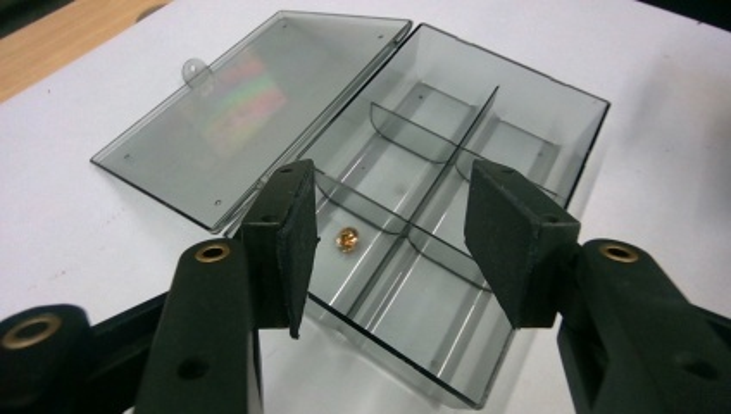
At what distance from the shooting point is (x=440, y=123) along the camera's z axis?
0.838 feet

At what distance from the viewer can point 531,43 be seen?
304mm

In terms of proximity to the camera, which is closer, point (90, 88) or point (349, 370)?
point (349, 370)

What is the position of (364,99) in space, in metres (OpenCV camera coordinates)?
(-0.001, -0.064, 0.223)

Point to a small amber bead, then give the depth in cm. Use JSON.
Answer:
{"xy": [347, 238], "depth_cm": 20.3}

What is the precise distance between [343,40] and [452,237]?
0.184 meters

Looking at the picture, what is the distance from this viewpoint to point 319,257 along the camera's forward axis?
0.670 feet

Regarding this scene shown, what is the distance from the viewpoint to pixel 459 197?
0.748 ft

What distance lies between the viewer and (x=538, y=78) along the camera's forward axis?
0.221 metres

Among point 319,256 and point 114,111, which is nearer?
point 319,256

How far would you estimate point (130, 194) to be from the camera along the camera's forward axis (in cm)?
22.4

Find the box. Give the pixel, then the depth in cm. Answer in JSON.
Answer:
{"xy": [518, 147], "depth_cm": 24.8}

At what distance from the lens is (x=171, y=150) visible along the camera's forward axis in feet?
0.785

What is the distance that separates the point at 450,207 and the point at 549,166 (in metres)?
0.076

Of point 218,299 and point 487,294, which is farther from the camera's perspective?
point 487,294

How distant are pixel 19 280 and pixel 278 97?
0.180 m

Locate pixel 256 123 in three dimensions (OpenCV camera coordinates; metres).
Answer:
(-0.074, -0.056, 0.251)

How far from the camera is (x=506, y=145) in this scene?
24.9cm

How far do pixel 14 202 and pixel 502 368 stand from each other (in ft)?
0.943
